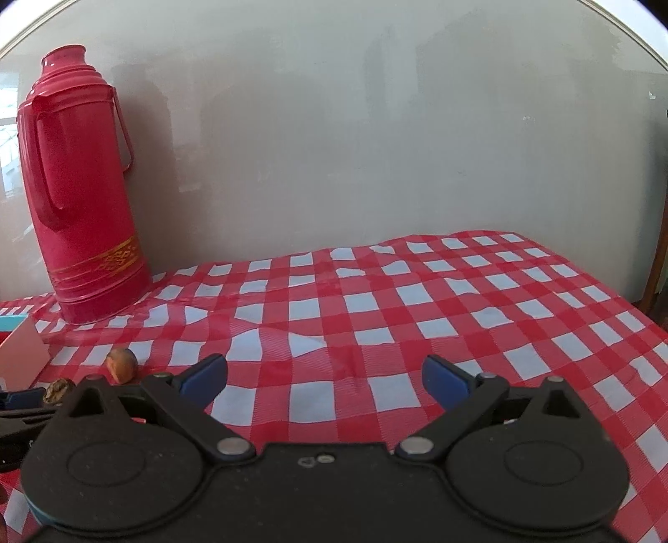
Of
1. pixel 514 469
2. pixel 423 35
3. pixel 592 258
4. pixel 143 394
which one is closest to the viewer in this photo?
pixel 514 469

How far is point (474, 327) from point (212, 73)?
17.09 inches

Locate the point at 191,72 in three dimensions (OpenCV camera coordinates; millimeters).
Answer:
(-185, -291, 327)

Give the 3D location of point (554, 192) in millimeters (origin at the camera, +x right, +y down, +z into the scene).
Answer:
(419, -167, 440)

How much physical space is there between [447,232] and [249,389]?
0.384 metres

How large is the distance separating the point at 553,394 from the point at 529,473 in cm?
4.2

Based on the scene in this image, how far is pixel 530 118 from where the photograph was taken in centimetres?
38.6

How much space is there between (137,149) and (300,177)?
0.248m

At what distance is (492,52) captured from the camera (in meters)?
0.338

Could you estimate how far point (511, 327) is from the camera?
0.222 m

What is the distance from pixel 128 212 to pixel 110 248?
0.061m

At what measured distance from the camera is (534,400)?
67 millimetres

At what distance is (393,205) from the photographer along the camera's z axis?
0.434 m

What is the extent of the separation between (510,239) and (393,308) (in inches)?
10.27

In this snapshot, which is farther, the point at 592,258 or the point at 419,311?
the point at 592,258

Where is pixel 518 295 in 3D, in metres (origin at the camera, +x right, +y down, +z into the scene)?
(0.187, 0.012, 0.262)

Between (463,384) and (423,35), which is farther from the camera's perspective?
(423,35)

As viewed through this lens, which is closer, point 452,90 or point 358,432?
point 358,432

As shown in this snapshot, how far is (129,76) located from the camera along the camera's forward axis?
31.1cm

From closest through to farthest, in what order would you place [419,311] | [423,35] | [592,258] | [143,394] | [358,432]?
[143,394], [358,432], [419,311], [423,35], [592,258]

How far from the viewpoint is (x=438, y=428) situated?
0.062 meters

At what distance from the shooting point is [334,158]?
40.0cm

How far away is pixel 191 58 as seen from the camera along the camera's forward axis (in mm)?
318
